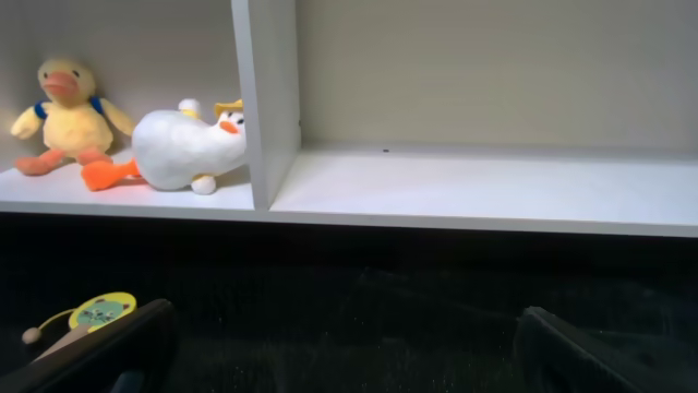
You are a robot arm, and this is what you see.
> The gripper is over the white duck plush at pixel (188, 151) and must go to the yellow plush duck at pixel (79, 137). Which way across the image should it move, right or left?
left
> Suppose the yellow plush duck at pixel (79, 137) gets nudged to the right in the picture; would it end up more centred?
yes
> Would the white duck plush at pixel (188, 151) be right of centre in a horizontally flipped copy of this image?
yes
